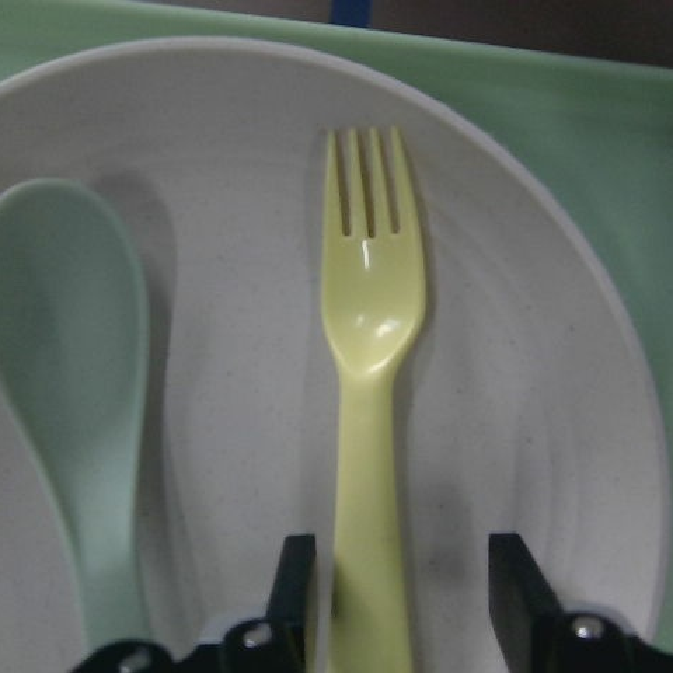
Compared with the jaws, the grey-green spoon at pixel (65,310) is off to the left.
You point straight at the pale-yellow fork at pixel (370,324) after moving 8 mm to the left and 61 mm up.
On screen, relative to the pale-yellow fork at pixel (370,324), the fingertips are lower.
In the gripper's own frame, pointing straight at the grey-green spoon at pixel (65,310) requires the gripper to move up.
